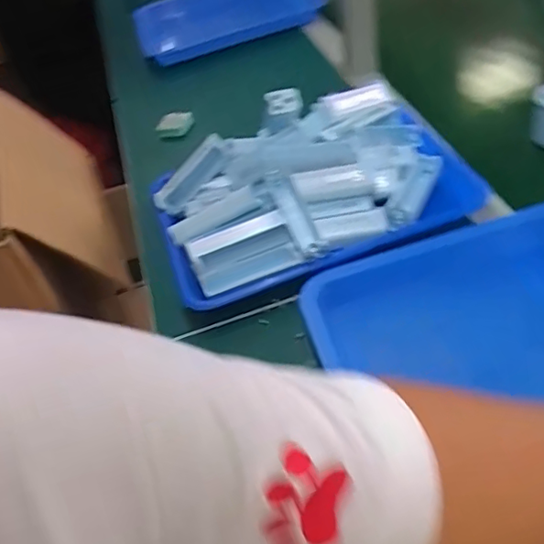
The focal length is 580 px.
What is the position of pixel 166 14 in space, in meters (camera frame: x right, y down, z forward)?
(-0.207, -0.504, 1.151)

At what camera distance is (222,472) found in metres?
0.168

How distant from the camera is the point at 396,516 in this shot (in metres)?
0.185

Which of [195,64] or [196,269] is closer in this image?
[196,269]

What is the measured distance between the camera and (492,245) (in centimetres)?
54.1

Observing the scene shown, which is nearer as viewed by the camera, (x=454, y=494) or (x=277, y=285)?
(x=454, y=494)

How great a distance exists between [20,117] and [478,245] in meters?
0.668

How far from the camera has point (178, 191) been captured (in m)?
0.669

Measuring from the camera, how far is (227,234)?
58.0cm

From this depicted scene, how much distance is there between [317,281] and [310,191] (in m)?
0.124

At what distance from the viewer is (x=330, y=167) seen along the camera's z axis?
0.614m

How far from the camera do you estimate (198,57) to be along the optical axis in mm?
1035

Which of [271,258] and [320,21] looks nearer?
[271,258]

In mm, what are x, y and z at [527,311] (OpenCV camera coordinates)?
(250, 39, 561)

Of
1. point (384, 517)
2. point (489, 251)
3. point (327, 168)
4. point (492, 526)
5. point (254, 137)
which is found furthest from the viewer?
point (254, 137)

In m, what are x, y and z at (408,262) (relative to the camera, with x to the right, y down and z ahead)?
(0.129, -0.009, 0.546)

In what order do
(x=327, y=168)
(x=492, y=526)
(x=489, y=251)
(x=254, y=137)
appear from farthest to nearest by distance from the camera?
1. (x=254, y=137)
2. (x=327, y=168)
3. (x=489, y=251)
4. (x=492, y=526)

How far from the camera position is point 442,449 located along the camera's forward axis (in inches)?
8.79

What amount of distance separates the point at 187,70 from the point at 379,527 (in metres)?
0.953

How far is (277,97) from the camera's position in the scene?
632mm

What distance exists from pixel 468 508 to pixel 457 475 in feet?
0.043

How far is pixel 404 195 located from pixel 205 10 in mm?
721

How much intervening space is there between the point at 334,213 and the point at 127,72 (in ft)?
2.018
